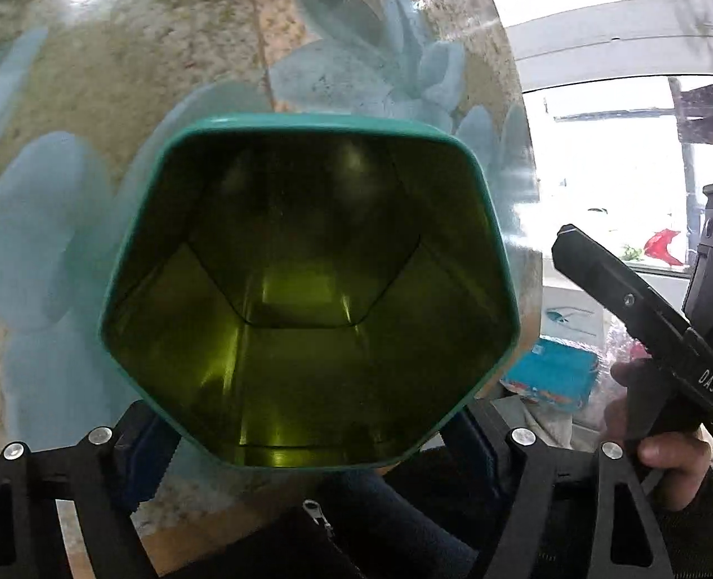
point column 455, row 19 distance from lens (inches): 11.1
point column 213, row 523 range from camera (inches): 7.9
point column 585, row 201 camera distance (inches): 86.5
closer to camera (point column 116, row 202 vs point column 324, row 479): point column 116, row 202
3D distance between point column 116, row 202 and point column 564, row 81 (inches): 33.3
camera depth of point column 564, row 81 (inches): 22.0
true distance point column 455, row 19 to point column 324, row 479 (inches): 19.0
